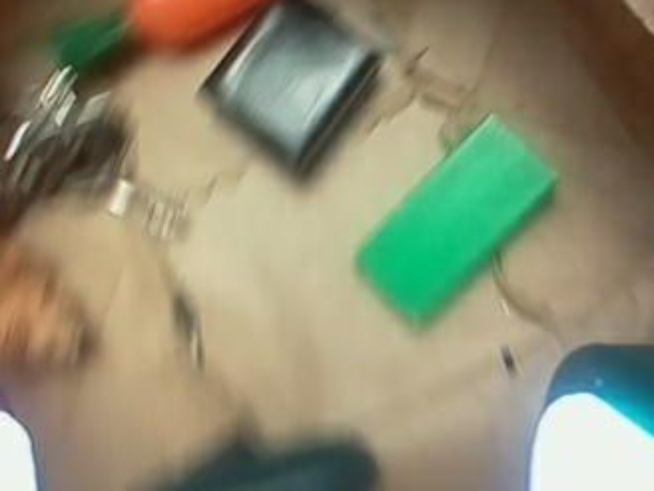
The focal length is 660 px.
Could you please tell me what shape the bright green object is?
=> The bright green object is a rectangular block.
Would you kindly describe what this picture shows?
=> This blurry picture looks down on a tan, cardboard-like surface holding a green block, a dark squarish object, an orange and green item and some other small things, with brightly glowing gripper fingers at the bottom corners.
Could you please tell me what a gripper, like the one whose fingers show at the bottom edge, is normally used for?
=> A gripper is normally used for grasping and picking up objects.
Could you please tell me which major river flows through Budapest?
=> The Danube flows through Budapest.
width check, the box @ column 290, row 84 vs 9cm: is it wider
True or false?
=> False.
